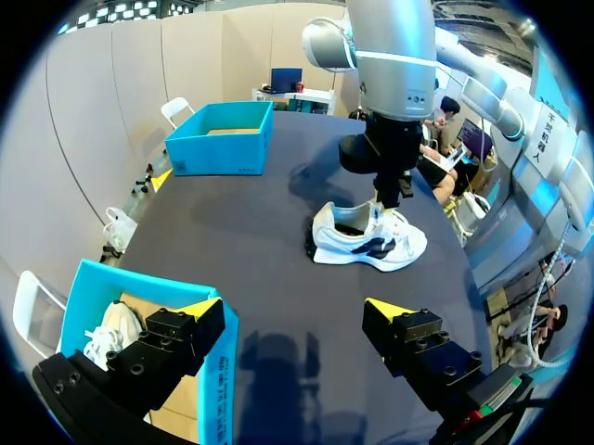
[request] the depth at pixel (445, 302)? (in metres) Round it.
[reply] 0.35
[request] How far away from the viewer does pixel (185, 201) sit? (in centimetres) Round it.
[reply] 49
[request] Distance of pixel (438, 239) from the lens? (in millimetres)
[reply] 471
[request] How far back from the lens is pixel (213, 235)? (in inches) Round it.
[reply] 17
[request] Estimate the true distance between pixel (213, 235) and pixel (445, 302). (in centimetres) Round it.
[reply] 58
